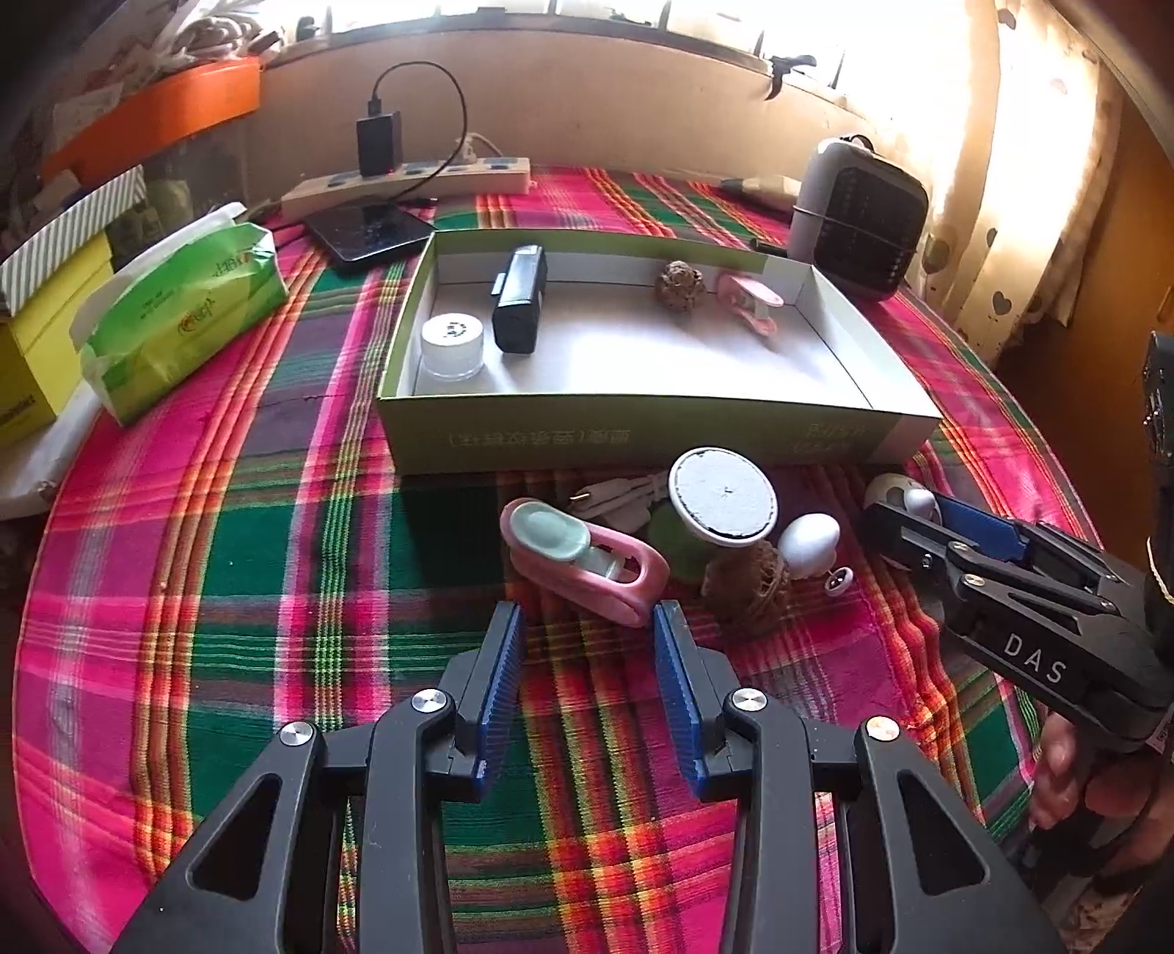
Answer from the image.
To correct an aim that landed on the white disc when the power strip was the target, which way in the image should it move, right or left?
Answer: left
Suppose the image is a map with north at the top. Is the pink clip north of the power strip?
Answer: no
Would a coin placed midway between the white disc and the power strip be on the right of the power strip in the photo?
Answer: yes
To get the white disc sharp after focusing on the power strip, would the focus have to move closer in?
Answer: yes
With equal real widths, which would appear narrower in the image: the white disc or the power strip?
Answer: the power strip
